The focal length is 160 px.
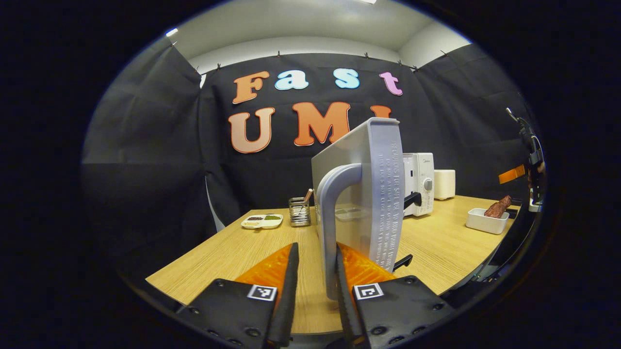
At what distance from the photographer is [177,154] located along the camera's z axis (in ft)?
1.98

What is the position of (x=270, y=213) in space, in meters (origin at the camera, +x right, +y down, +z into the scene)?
(-0.207, 0.222, 0.783)

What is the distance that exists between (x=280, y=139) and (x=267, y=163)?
178mm

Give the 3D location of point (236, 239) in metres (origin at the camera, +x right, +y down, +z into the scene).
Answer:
(-0.232, 0.225, 0.411)

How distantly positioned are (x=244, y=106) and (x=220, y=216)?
86.5cm

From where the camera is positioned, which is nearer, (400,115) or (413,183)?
(413,183)

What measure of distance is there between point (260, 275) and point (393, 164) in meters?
0.13

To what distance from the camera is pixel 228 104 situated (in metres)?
0.86

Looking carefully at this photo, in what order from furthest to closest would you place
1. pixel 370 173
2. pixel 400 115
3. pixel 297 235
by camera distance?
pixel 400 115 → pixel 297 235 → pixel 370 173

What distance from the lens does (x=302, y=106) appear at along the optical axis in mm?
871

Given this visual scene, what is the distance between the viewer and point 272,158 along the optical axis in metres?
0.89

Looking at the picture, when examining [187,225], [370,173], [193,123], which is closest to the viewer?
[370,173]

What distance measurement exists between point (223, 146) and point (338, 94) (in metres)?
0.86

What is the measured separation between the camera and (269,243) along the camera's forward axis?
1.296 feet

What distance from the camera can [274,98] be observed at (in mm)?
873

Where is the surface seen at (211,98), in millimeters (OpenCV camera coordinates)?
(-739, -667, 854)

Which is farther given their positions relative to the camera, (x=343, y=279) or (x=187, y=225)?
(x=187, y=225)

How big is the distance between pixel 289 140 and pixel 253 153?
0.781 ft

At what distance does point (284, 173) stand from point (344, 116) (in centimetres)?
54.8

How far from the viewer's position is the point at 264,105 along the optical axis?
0.87 meters

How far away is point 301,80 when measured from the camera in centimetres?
88.3

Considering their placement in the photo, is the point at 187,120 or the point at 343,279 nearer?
the point at 343,279

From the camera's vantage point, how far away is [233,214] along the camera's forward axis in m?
0.96
